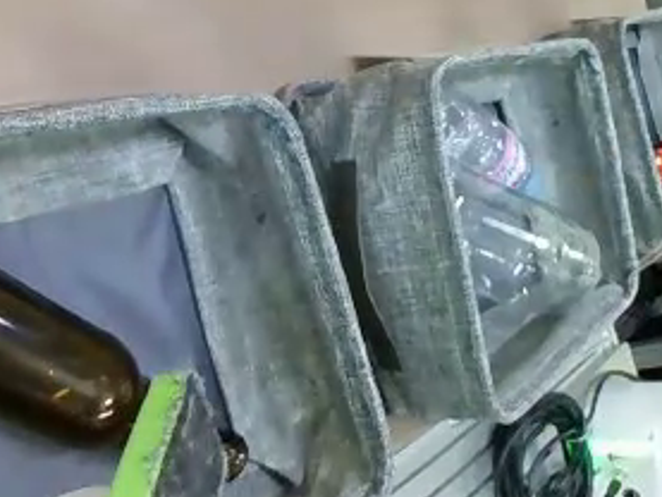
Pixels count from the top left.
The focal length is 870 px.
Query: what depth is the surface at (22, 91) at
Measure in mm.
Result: around 404 mm
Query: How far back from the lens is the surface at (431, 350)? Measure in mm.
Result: around 492 mm
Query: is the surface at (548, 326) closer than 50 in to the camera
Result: yes
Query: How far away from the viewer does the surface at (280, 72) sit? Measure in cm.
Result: around 54.0 cm
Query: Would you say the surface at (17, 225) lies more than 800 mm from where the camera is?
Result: no
